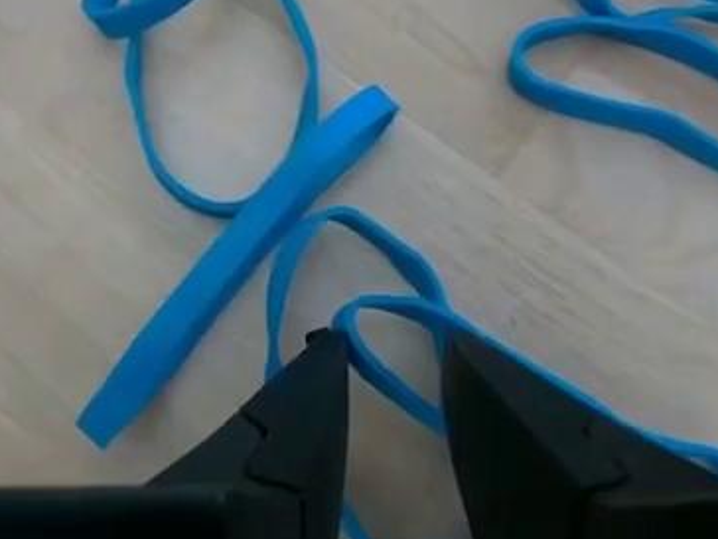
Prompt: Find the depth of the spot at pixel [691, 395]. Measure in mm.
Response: 126

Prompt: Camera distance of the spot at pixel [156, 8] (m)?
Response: 0.122

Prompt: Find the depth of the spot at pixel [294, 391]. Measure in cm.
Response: 8.0

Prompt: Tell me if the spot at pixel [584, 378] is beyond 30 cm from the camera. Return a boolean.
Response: false

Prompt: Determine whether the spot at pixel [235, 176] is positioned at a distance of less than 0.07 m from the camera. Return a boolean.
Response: false

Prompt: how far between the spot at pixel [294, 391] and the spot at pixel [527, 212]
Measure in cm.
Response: 7.0

